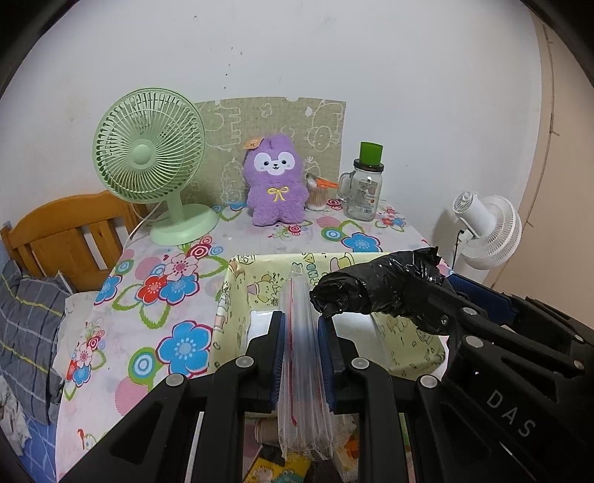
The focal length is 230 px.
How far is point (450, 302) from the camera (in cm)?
9.2
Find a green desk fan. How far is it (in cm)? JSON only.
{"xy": [149, 138], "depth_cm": 26.1}
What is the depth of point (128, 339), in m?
0.246
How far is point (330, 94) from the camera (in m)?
0.457
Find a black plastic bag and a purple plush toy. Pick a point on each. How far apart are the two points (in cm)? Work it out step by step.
Black plastic bag: at (374, 285), depth ≈ 11.4 cm
Purple plush toy: at (273, 168), depth ≈ 46.2 cm
Gap across the image ≈ 23.0 cm
Depth gap = 46.2 - 11.4 = 34.8 cm
Total distance = sqrt(gap across the image^2 + depth gap^2) = sqrt(23.0^2 + 34.8^2) = 41.7 cm
